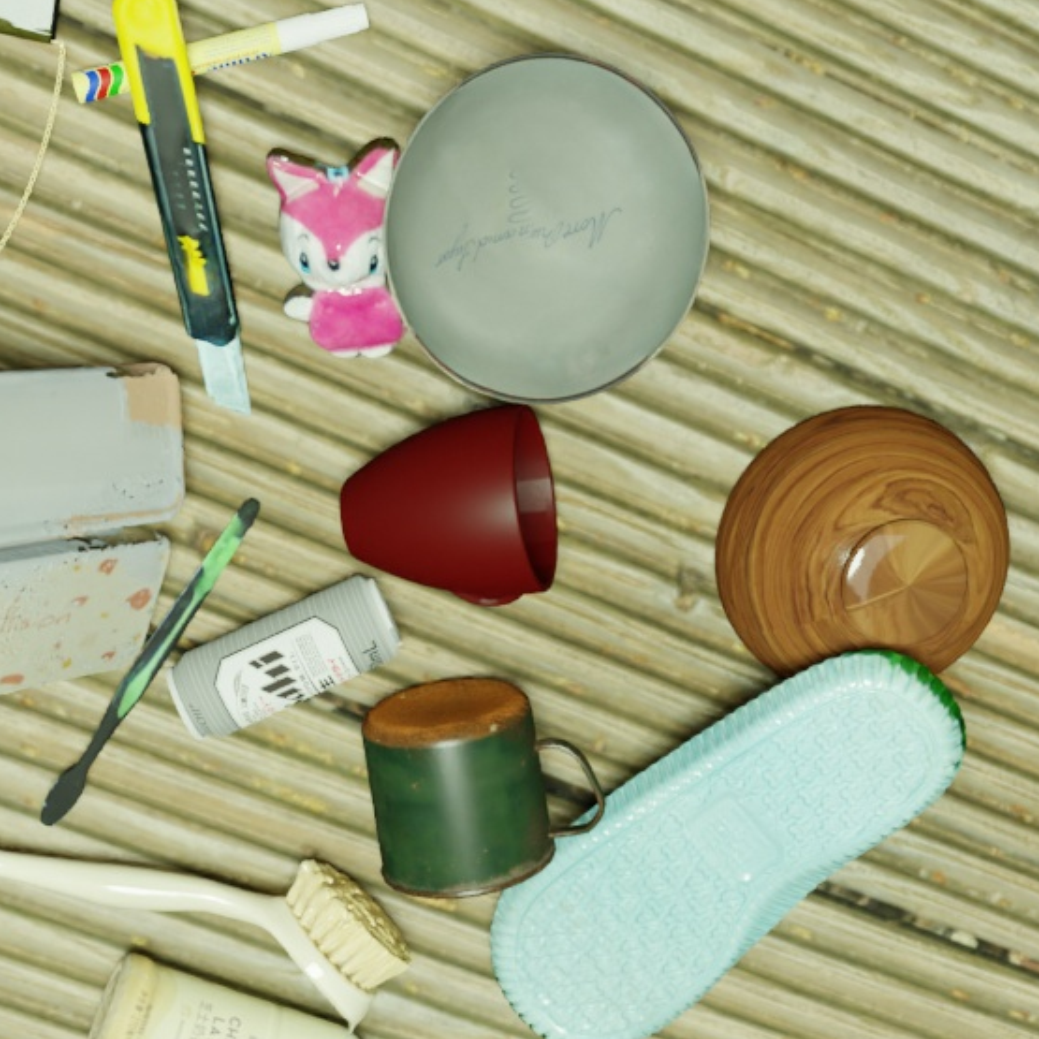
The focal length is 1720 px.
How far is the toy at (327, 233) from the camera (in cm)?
77.4
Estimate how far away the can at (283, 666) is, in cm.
81.3
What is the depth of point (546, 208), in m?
0.745
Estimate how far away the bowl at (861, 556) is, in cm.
82.4
